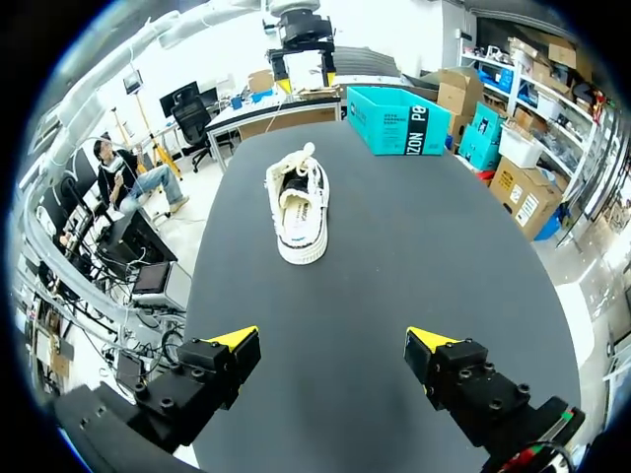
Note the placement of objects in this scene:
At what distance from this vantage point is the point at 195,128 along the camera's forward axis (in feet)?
6.133

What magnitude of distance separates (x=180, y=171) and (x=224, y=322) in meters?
3.242

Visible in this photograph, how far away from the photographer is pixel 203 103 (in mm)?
1896

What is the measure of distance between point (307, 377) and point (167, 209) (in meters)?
2.572

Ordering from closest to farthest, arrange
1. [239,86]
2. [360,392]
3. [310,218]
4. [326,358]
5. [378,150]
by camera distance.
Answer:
[360,392] → [326,358] → [310,218] → [378,150] → [239,86]

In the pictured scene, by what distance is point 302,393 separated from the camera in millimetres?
204

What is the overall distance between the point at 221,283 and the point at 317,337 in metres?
0.180

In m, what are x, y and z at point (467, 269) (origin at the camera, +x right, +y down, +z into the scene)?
(0.231, 0.031, 0.290)

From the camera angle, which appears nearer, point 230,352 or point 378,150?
point 230,352

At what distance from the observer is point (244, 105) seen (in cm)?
128.0

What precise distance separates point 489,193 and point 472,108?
1797mm

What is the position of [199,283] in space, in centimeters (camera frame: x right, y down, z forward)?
(-22.3, 5.5, 30.4)

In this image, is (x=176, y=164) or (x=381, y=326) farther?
(x=176, y=164)

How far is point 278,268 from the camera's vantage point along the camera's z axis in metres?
0.315

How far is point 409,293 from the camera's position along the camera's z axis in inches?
10.87

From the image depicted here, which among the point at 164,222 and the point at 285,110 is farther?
the point at 164,222

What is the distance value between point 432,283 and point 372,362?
146 mm

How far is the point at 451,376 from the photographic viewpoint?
0.054 metres

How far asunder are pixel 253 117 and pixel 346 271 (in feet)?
4.398

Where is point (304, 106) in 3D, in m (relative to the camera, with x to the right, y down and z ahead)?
(-0.167, -0.964, 1.137)

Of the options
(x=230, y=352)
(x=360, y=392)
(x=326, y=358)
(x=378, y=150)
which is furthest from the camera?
(x=378, y=150)

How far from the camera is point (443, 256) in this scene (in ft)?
1.009

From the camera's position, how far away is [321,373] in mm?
219
